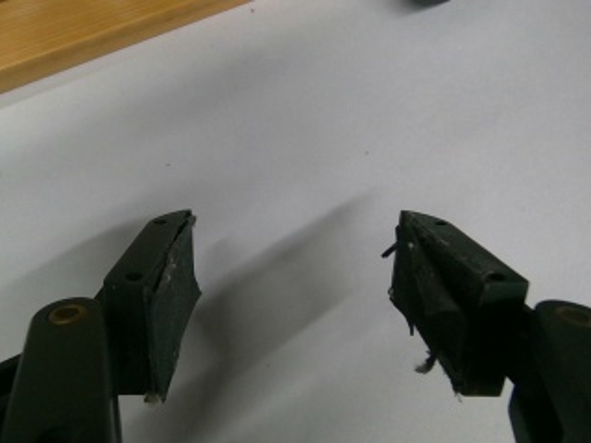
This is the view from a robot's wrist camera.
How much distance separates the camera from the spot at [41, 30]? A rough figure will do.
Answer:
11 centimeters
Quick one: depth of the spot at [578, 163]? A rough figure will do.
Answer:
16 centimeters
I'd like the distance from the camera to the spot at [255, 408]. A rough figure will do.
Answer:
11 centimeters
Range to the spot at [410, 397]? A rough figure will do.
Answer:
13 centimeters
